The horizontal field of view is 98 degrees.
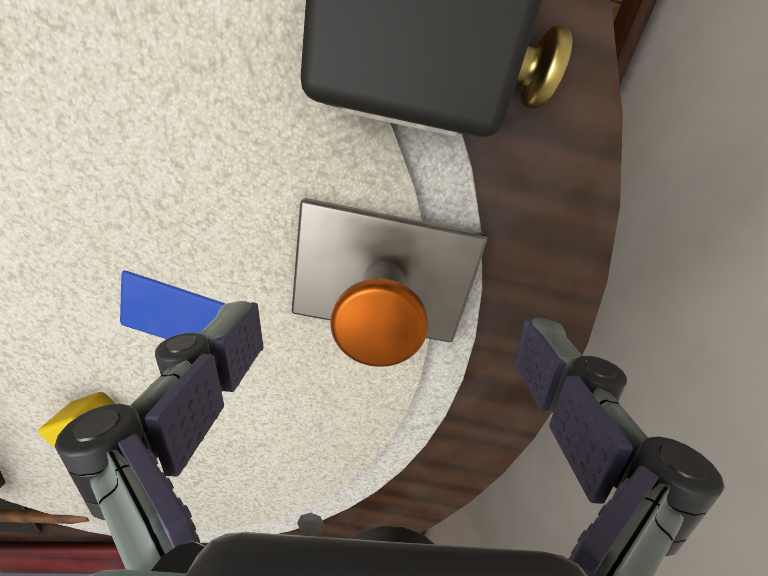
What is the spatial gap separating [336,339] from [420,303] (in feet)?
0.17

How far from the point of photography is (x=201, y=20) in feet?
0.61

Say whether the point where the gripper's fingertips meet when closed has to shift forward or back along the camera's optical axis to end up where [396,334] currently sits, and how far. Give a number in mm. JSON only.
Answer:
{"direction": "forward", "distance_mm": 43}

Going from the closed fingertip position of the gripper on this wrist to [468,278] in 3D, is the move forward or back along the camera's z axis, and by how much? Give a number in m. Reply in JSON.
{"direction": "forward", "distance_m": 0.101}

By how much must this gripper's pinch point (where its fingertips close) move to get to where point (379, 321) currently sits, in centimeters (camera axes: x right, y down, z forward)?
(-0.5, 0.0, 4.0)

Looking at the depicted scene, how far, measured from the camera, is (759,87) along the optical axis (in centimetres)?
48.0

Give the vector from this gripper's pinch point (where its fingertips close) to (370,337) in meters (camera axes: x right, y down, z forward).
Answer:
(-0.010, 0.009, 0.045)

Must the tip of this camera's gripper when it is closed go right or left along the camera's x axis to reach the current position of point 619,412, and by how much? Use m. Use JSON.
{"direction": "right", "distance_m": 0.061}

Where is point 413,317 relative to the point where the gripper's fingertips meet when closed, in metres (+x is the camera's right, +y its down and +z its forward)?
(0.013, -0.003, 0.038)

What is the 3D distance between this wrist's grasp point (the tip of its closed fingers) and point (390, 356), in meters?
0.05

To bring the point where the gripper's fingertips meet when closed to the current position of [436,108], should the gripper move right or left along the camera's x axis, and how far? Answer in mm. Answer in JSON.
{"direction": "right", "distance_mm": 21}

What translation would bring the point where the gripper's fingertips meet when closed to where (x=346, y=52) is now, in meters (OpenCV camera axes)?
(-0.018, -0.116, 0.000)

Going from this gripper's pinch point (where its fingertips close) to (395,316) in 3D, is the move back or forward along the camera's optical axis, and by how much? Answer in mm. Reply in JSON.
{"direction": "forward", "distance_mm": 38}

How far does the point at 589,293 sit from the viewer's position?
0.26 metres

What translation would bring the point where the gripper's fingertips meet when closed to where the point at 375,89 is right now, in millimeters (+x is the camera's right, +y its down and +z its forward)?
(-6, -104, 5)

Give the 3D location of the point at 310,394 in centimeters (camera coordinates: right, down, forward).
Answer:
(-6.7, 9.7, 30.3)

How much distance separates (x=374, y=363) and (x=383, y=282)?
1.96 inches

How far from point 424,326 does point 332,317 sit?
0.164 ft

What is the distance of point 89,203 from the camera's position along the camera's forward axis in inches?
9.18

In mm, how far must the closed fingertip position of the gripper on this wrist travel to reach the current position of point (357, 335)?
48
